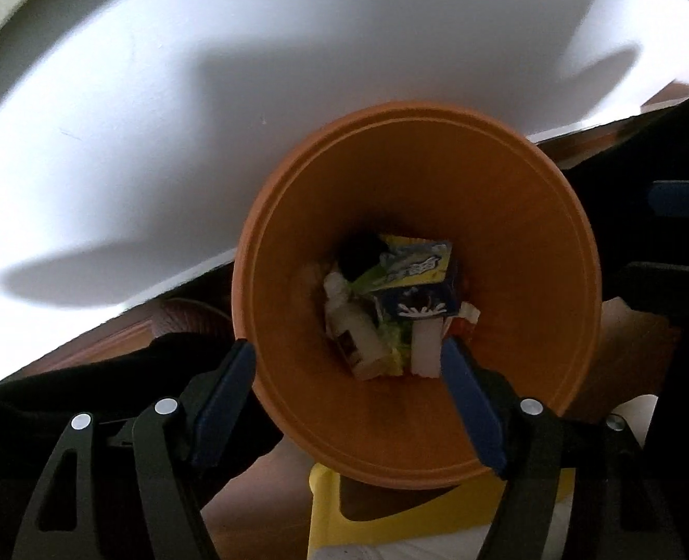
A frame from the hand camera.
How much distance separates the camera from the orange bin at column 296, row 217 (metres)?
0.219 metres.
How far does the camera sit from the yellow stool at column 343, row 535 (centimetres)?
23.0 centimetres.
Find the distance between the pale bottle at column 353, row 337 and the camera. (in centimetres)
34.5 centimetres.
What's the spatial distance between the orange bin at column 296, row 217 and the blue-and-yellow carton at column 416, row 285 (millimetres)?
118 millimetres.
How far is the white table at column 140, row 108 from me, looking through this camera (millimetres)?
103 millimetres.
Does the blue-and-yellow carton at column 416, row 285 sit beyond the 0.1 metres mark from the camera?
Yes.
